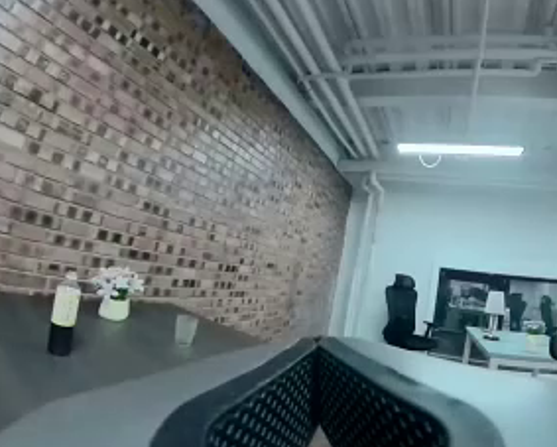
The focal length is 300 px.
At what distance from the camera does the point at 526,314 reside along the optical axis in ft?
9.86

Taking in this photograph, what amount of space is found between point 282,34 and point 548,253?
13.305ft

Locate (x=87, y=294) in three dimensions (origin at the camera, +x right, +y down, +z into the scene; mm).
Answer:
(-849, 328, 1241)

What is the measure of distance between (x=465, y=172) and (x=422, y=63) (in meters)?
1.66

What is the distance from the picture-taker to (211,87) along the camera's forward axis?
168.2 cm

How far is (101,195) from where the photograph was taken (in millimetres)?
1243

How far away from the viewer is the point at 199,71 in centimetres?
157.5

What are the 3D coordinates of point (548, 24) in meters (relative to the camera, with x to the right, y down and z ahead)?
(1.822, -1.328, 1.250)

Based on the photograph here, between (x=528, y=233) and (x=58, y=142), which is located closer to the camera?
(x=58, y=142)

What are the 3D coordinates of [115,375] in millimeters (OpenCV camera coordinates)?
(-421, 392, 702)

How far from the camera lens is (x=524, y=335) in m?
2.06

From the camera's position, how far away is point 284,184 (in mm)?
2587

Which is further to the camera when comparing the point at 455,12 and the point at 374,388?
the point at 455,12

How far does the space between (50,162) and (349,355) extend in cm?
132.8

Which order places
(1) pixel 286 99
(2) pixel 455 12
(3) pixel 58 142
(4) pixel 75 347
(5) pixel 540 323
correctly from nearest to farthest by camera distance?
(4) pixel 75 347 → (3) pixel 58 142 → (2) pixel 455 12 → (1) pixel 286 99 → (5) pixel 540 323

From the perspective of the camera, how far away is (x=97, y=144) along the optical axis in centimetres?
117.9

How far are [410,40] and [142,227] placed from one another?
220.1 cm

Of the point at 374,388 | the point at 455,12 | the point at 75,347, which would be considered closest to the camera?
the point at 374,388

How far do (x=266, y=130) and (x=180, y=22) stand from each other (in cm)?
104.8

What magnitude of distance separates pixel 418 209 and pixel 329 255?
1.36 m

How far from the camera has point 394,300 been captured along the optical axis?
136.63 inches

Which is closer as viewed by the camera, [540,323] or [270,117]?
[270,117]

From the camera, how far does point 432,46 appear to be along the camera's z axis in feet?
5.84
